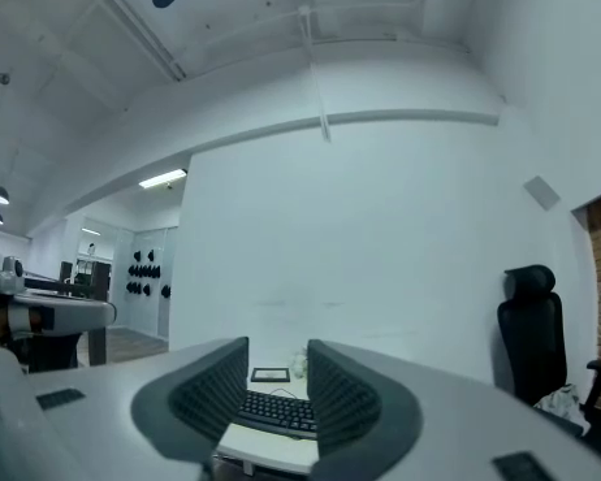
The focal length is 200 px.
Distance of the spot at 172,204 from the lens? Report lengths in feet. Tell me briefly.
I'd estimate 10.9 feet.

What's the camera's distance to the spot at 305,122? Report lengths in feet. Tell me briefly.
Around 3.8 feet.

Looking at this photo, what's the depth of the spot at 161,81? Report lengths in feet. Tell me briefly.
Maybe 5.8 feet.

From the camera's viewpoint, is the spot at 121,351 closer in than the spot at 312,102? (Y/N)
N

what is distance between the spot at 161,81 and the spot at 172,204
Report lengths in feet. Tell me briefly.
Approximately 7.3 feet.

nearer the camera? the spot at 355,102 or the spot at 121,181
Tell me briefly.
The spot at 355,102 is nearer.

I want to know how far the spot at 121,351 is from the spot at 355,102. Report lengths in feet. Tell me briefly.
Looks like 13.6 feet.

